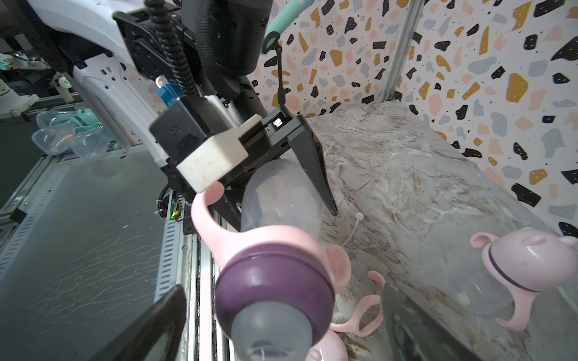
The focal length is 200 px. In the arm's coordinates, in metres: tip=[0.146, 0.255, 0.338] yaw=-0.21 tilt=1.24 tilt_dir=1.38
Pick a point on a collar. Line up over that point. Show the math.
Collar: at (275, 284)
Spot straight below the gripper: (286, 294)
Offset right in the picture ≈ -0.004 m
Offset up in the picture ≈ -0.001 m
Picture right, in the arm's axes = (cos(yaw), sin(yaw)) = (cos(-0.21), sin(-0.21)) = (0.978, -0.208)
Picture up, in the arm's axes = (-sin(yaw), cos(yaw)) = (0.208, 0.978)
Move = offset right × picture right + offset up × picture up = -0.004 × (0.978, -0.208) + (-0.001) × (0.208, 0.978) = (-0.004, 0.000) m
New position = tip + move = (0.146, 0.255) + (-0.004, 0.000) = (0.142, 0.255) m
Length of the move = √((-0.004)² + 0.000²) = 0.004 m
Lined up before the move (within 0.02 m)? 0.004 < 0.02, so yes
